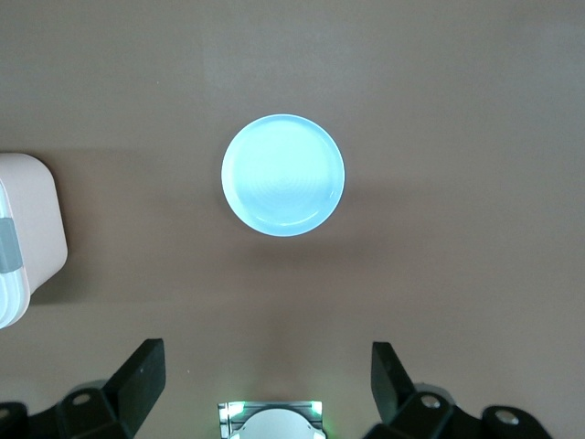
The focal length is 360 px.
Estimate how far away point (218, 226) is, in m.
0.571
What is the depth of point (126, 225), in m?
0.568
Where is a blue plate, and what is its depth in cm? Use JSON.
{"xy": [283, 173], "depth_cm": 54.4}
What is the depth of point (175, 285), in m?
0.599
